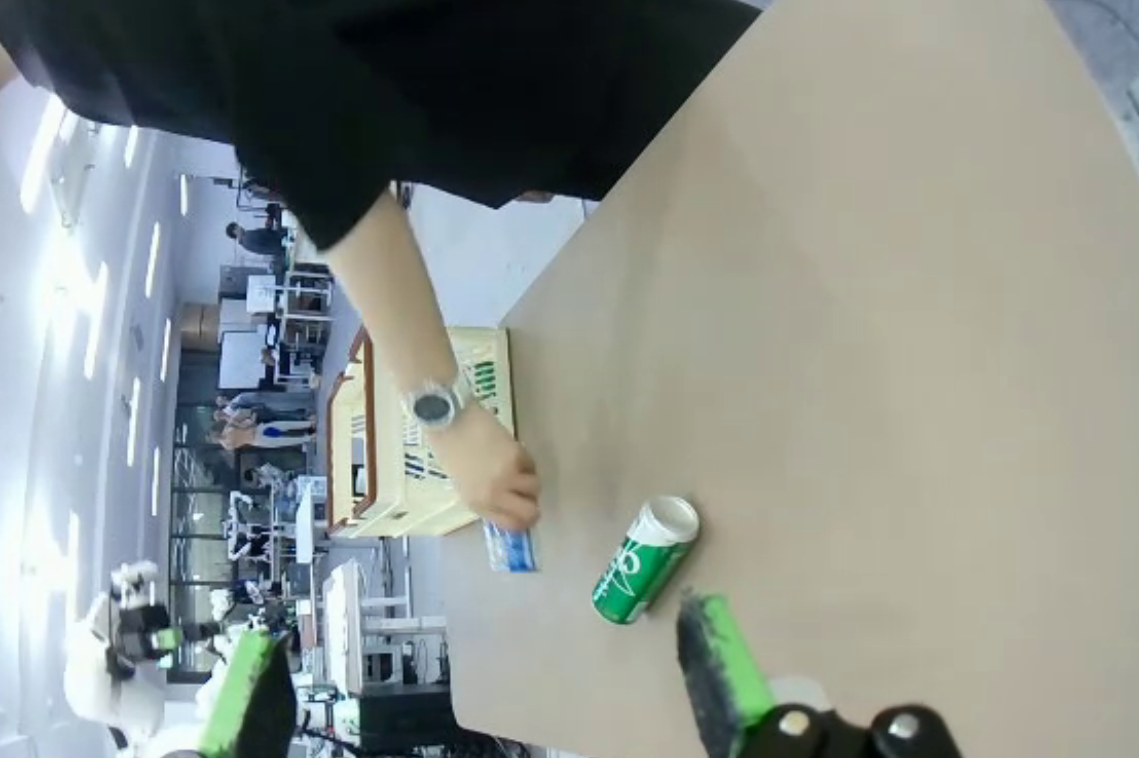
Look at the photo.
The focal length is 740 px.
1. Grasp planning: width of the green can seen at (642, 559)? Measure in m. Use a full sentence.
Side to side, the width of the green can seen at (642, 559) is about 0.051 m.
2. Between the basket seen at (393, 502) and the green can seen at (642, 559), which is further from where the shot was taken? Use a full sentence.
Looking at the green can seen at (642, 559) and the basket seen at (393, 502), the one further back is the basket.
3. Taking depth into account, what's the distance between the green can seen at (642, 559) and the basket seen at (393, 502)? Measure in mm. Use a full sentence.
The direct distance between the green can seen at (642, 559) and the basket seen at (393, 502) works out to 405 mm.
